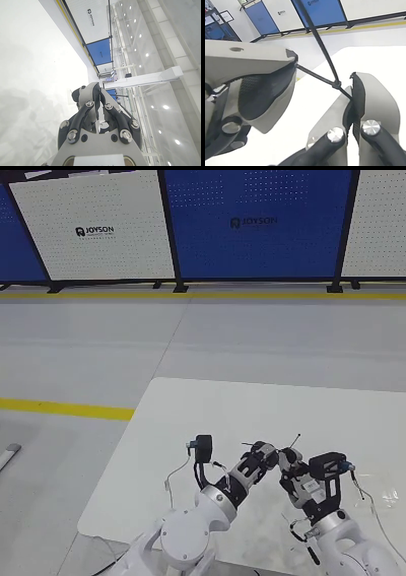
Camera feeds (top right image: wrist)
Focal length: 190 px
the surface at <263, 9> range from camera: 4.8 metres
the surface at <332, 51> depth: 2.5 metres
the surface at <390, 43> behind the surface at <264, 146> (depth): 1.5 metres
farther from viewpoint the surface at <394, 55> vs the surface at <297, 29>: the surface at <297, 29>
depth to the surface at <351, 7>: 2.8 metres
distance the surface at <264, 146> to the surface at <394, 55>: 0.4 metres
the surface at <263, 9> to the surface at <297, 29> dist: 1.1 metres
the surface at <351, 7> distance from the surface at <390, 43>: 1.3 metres
